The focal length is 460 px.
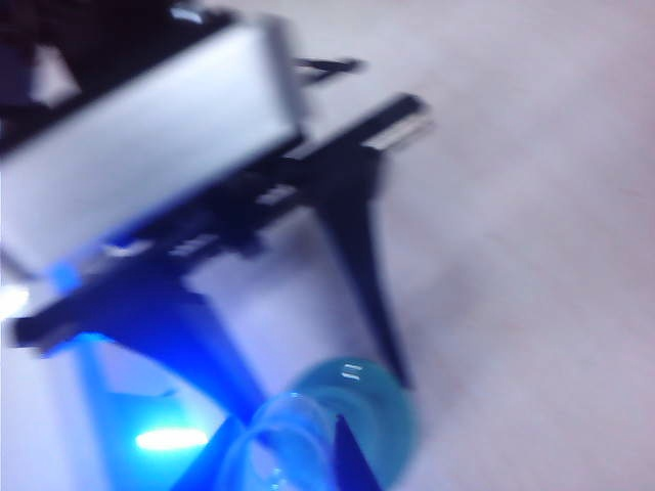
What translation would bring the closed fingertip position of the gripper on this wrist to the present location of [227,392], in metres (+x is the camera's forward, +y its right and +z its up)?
(0.072, -0.029, -0.016)

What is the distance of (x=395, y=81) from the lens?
0.868ft

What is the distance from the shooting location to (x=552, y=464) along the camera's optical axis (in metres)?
0.19

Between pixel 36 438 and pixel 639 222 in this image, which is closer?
pixel 639 222

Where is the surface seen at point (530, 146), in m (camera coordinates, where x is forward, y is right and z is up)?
(0.232, 0.098, 0.048)

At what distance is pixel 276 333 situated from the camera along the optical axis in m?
0.24

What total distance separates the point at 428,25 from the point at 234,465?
25.6 centimetres

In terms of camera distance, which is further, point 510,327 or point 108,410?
point 108,410

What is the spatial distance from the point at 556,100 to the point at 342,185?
143 mm

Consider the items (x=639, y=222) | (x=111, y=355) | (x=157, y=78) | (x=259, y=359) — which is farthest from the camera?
(x=111, y=355)

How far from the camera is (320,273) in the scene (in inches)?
9.60

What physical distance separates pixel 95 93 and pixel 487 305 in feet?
0.61

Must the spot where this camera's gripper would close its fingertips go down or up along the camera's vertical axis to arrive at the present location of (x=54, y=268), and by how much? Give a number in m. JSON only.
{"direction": "up", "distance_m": 0.033}

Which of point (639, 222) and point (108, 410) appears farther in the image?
point (108, 410)

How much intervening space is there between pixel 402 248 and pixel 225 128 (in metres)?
0.16

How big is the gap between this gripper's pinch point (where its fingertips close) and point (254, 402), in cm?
8.1

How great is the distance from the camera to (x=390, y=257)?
237 millimetres

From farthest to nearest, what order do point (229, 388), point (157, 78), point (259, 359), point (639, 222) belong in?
point (259, 359) > point (639, 222) > point (229, 388) > point (157, 78)

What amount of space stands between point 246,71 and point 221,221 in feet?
0.31

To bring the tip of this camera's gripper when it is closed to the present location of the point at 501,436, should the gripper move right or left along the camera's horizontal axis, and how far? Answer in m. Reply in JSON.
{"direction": "right", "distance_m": 0.082}

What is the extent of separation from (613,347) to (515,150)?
0.10m

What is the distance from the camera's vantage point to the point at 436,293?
225 mm

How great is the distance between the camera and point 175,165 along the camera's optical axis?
86 millimetres

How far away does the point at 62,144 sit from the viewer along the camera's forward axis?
80 mm

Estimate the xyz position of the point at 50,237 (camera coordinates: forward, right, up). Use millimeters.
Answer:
(85, -51, 1)

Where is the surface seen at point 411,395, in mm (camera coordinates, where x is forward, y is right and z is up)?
(216, 36, -70)

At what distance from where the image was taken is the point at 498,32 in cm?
25.4
